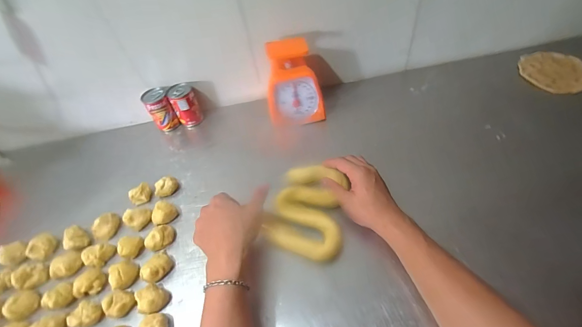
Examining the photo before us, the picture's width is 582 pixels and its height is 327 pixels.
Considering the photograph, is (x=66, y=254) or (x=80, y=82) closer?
(x=66, y=254)

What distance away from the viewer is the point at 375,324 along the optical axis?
393 millimetres

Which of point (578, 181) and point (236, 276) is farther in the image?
point (578, 181)

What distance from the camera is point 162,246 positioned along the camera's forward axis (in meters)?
0.494

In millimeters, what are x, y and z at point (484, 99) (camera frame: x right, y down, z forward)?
(415, -137, 602)

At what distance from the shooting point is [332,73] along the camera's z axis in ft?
2.263

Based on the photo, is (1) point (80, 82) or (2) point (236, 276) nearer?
(2) point (236, 276)

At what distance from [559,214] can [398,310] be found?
0.330 m

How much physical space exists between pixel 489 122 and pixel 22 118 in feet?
3.257

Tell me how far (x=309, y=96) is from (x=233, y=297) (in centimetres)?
40.6

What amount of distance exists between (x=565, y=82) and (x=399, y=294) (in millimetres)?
613

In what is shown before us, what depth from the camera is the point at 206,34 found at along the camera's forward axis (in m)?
0.589

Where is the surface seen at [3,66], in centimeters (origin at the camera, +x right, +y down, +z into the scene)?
(-52.3, -17.7, 52.9)

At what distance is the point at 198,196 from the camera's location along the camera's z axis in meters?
0.568

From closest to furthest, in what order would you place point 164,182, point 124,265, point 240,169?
point 124,265
point 164,182
point 240,169

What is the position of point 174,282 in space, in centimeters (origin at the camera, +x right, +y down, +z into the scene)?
(-19.0, 19.4, 46.6)

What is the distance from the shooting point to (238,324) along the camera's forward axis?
0.347 metres

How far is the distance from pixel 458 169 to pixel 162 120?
2.064 feet

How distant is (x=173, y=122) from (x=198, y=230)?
0.327m

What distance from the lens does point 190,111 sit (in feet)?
2.125

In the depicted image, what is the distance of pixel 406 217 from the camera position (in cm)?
42.9

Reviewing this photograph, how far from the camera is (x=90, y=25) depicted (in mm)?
523

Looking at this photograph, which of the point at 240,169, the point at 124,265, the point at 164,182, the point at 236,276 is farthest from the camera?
the point at 240,169
